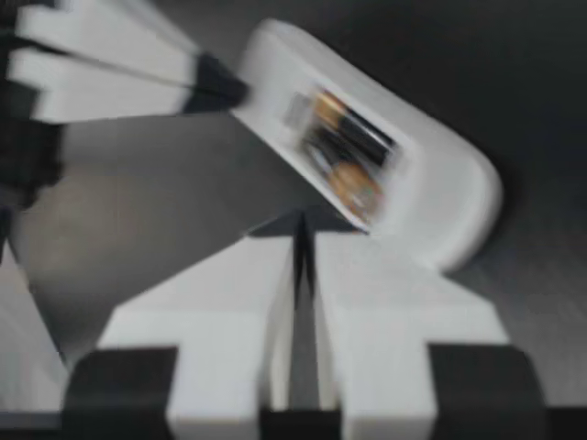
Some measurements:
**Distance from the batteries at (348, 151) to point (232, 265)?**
5.9 in.

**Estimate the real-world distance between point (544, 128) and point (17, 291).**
22.7 in.

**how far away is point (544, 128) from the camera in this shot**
7.4 in.

